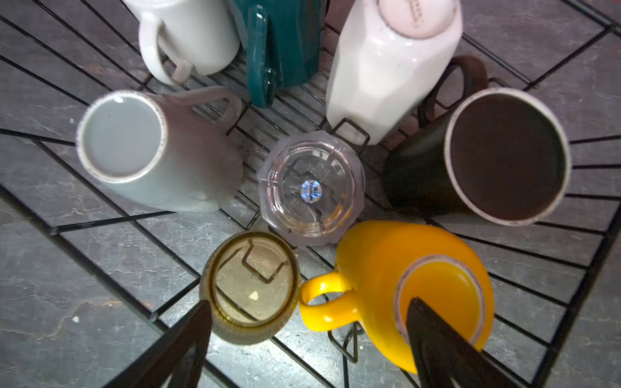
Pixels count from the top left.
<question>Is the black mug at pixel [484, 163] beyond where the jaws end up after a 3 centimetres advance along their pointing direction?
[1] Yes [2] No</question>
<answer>[1] Yes</answer>
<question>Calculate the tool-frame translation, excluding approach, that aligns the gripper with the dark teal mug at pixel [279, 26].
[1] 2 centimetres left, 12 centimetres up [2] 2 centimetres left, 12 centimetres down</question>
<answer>[1] 2 centimetres left, 12 centimetres up</answer>
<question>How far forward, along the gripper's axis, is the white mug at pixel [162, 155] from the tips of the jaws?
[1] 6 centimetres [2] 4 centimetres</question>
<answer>[1] 6 centimetres</answer>
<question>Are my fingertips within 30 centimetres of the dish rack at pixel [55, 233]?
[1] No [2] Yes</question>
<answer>[2] Yes</answer>
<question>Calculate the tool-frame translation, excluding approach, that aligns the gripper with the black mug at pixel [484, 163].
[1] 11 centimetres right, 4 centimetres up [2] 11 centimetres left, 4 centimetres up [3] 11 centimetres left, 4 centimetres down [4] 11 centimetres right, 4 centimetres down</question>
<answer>[1] 11 centimetres right, 4 centimetres up</answer>
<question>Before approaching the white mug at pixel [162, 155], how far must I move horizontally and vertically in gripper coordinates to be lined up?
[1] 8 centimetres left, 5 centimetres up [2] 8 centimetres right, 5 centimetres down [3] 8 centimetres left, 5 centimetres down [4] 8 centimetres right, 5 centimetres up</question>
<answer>[1] 8 centimetres left, 5 centimetres up</answer>
